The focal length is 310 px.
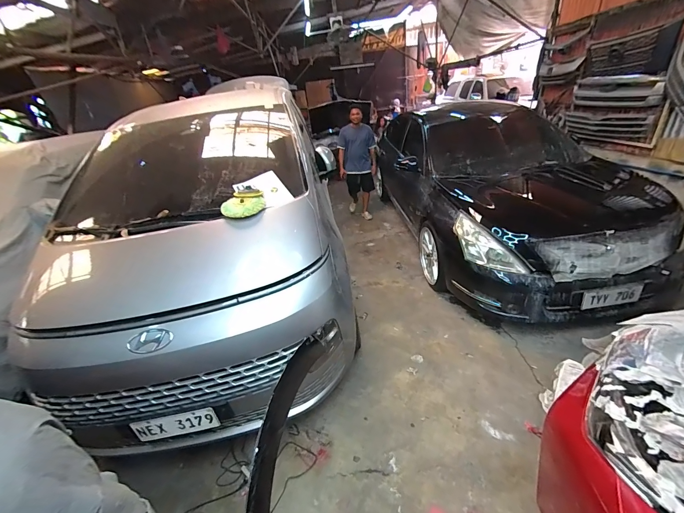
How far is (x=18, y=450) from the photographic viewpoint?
1.724 feet

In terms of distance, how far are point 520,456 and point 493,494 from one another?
0.844 feet

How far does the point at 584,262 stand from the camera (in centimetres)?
201.4

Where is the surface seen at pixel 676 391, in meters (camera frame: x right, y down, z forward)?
(0.815, 0.330, 0.748)

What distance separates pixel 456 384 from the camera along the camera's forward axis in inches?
79.89

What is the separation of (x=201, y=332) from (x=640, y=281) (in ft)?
9.023

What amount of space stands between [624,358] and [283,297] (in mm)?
1375

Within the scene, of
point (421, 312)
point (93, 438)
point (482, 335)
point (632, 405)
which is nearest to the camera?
point (632, 405)

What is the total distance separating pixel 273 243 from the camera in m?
2.038

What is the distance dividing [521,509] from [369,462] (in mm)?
727

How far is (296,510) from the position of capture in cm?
153.8

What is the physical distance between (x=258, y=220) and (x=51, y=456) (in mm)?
1444

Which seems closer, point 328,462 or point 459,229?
point 328,462

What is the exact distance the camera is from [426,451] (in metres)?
1.685

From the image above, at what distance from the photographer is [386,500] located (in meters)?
1.505

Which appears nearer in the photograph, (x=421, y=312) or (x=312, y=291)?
(x=312, y=291)

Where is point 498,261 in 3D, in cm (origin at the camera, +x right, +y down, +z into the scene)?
(113.9, 4.0, 224.2)

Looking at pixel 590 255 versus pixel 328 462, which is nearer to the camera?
pixel 328 462

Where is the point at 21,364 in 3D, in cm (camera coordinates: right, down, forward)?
(-195.8, 66.0, 187.5)

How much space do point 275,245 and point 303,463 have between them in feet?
4.294

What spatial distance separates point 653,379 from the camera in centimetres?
80.4

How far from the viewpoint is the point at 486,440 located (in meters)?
1.685

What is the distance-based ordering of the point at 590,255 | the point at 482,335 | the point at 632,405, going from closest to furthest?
the point at 632,405 → the point at 590,255 → the point at 482,335
